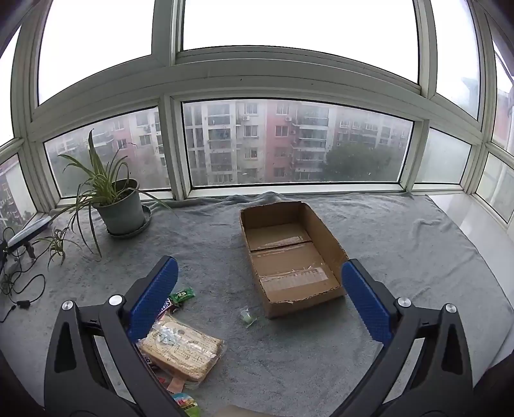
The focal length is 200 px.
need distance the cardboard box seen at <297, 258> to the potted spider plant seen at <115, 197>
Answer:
49.4cm
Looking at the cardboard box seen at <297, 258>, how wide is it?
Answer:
18.8cm
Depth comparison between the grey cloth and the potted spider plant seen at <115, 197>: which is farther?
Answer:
the potted spider plant
